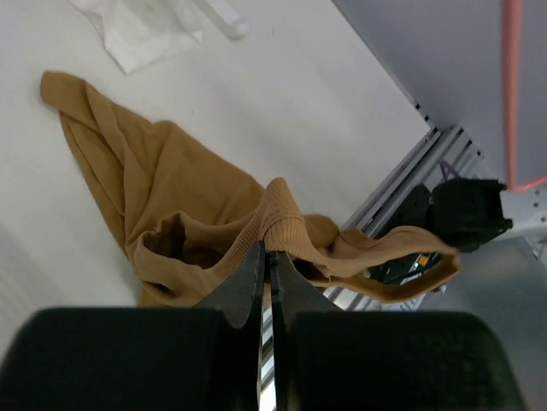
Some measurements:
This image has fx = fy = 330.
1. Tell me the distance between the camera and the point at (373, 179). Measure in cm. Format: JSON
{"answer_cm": 53.2}
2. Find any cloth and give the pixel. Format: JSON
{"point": [171, 215]}
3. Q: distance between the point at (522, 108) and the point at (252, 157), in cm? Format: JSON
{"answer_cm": 50.9}
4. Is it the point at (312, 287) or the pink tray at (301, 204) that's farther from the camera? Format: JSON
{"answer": null}
